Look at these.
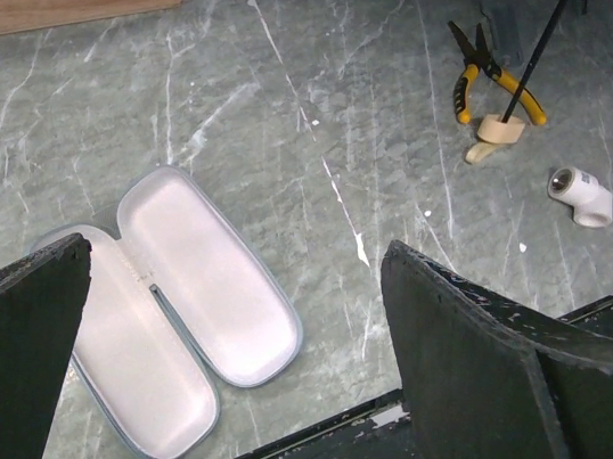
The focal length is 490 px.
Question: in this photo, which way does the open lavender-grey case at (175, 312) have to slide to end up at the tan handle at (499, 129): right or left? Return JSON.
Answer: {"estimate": "right"}

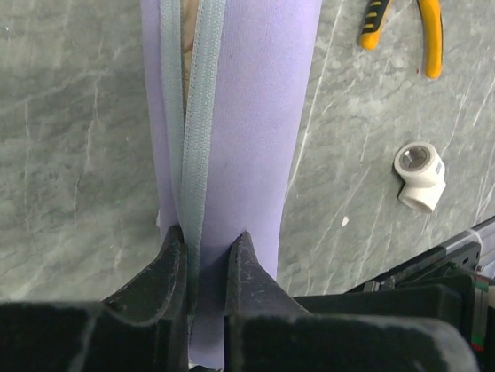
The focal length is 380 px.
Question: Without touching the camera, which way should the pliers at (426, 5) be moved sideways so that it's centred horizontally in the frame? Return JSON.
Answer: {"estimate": "left"}

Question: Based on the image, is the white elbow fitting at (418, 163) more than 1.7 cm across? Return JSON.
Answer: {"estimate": true}

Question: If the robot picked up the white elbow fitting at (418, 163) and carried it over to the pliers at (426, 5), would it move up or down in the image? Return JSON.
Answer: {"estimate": "up"}

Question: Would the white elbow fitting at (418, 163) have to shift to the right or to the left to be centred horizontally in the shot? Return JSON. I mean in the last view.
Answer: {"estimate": "left"}

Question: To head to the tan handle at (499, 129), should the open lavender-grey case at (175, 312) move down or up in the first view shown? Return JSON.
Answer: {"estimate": "up"}

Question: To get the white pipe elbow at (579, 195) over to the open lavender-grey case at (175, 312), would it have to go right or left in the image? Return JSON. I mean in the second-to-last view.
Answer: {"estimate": "left"}

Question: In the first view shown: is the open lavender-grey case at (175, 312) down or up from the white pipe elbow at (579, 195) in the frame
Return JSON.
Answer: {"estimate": "down"}

